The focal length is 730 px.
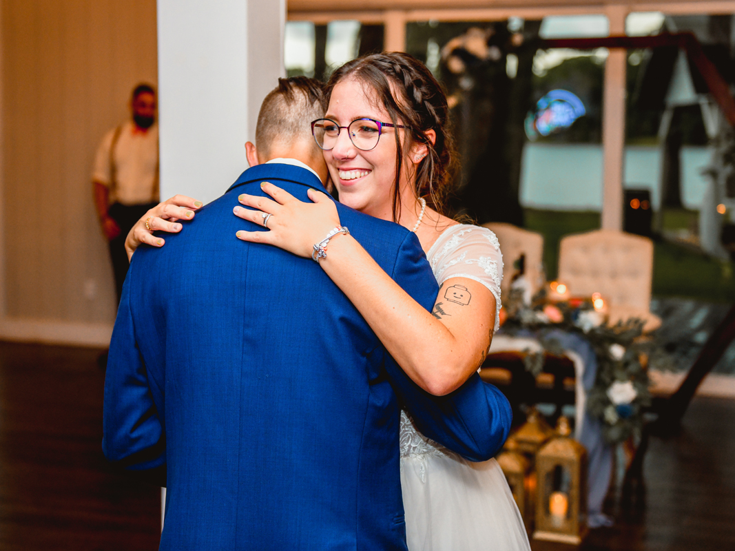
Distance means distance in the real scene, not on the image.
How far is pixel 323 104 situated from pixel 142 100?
15.8ft

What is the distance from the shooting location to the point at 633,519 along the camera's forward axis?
3480mm

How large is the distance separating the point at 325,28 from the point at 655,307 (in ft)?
12.6

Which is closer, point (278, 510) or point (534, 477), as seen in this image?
point (278, 510)

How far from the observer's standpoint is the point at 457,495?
1.64 meters

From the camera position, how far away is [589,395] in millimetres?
3496

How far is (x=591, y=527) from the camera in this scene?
3.41 m

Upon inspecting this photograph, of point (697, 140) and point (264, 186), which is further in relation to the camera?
point (697, 140)

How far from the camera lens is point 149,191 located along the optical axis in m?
6.00

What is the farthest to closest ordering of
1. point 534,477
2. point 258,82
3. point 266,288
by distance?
point 534,477, point 258,82, point 266,288

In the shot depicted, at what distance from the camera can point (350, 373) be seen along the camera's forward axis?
1135mm

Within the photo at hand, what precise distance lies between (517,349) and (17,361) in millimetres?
4488

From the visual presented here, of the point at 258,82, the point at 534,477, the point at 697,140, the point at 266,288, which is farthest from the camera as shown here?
the point at 697,140

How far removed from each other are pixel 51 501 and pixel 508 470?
2.16 metres

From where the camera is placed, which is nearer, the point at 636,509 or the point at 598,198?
the point at 636,509

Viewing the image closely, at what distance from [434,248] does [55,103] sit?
6259mm

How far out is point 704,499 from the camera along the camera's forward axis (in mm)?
3700

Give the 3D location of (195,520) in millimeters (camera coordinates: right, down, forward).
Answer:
(-272, 387, 1156)

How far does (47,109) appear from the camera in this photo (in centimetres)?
684

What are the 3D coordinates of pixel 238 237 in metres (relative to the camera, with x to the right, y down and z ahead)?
(-0.20, -0.06, 1.14)

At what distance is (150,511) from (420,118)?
272 centimetres

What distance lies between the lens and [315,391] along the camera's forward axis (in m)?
1.12

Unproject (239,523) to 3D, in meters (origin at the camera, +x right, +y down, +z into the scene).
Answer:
(-0.20, 0.39, 1.14)
